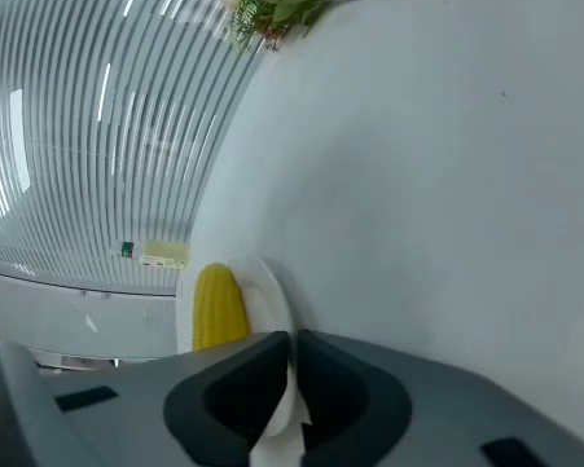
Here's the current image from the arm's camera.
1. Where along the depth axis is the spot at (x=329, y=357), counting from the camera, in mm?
About 75 mm.
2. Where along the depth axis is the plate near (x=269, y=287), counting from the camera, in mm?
About 133 mm.
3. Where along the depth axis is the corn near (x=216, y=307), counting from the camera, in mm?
About 142 mm.
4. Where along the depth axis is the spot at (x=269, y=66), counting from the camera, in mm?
About 235 mm.
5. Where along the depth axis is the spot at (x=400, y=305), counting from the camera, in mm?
About 72 mm.
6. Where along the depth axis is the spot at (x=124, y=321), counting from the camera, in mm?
About 702 mm.
